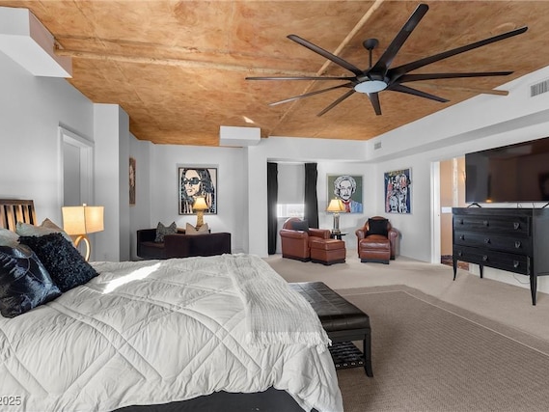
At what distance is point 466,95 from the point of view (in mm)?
4001

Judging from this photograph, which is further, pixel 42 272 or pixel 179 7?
pixel 179 7

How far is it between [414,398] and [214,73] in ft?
11.1

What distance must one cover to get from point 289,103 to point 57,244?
3.33 metres

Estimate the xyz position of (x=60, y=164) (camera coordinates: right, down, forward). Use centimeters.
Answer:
(-236, -46, 332)

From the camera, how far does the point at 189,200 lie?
7.15 meters

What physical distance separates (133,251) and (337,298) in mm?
5343

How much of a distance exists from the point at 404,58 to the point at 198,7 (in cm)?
200

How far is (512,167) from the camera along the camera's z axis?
13.0 ft

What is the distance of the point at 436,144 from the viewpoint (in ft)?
16.7

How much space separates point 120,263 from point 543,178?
475cm

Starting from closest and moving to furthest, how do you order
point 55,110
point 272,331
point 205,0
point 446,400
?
point 272,331 → point 446,400 → point 205,0 → point 55,110

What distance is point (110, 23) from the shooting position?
8.04 ft

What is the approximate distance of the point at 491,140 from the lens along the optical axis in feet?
14.6

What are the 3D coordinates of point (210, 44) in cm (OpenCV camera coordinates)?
(-59, -148, 277)

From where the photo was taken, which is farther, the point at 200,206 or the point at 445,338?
the point at 200,206

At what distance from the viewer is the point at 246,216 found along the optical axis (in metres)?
6.94

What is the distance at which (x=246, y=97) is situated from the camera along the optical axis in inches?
162

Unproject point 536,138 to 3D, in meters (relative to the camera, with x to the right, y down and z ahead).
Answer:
(3.34, -0.86, 3.83)

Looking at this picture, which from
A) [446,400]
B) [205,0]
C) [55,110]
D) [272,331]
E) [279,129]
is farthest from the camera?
[279,129]

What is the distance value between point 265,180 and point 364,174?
2708 millimetres

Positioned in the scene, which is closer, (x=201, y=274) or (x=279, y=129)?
(x=201, y=274)

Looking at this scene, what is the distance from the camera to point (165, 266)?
2349mm
